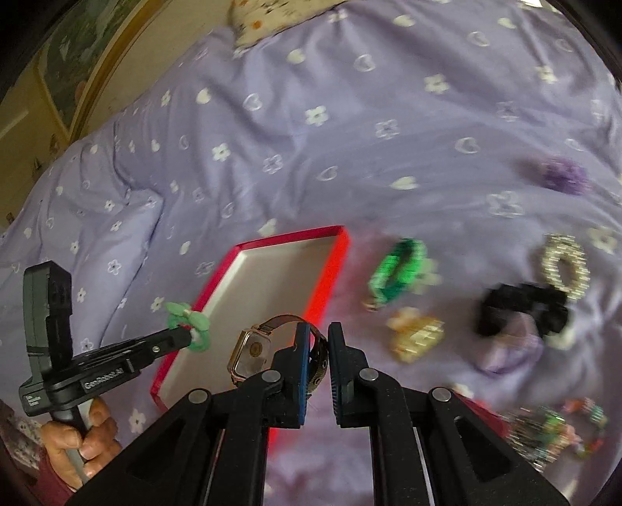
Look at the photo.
does point column 258, row 361 sit closer to the lens than the gold hair clip at column 418, row 339 does
A: No
B: Yes
B
Is the lilac flowered bedspread at column 311, row 155 or is the gold square wristwatch at column 251, row 352 the farther one from the camera?
A: the gold square wristwatch
B: the lilac flowered bedspread
B
Estimate depth: point column 343, row 348.
A: 9.7cm
B: 4.8cm
A
Find the distance between the gold square wristwatch at column 251, row 352 and the lilac flowered bedspread at column 311, row 155.
A: 40.0cm
B: 18.9cm
A
Point column 471, row 267 or point column 420, row 214: which one is farther away from the camera?
A: point column 471, row 267
B: point column 420, row 214
B
please estimate depth for point column 278, row 400
A: 7.0cm
B: 15.1cm
C: 32.4cm
A
